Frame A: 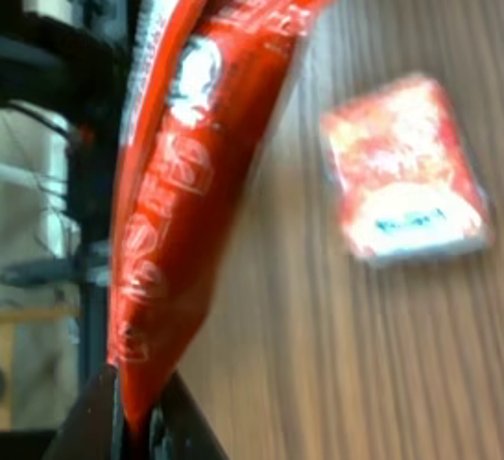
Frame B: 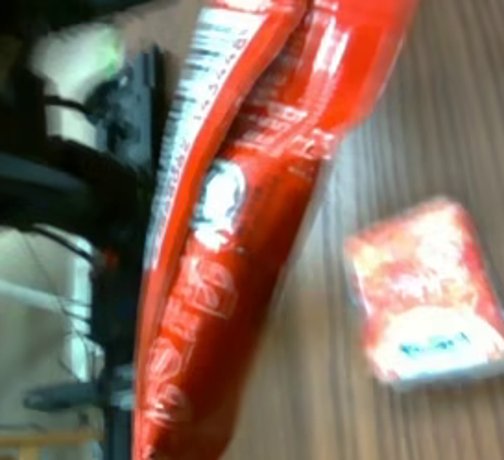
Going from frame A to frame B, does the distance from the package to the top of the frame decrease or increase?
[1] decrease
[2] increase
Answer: [2] increase
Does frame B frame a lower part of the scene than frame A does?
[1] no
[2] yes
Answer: [1] no
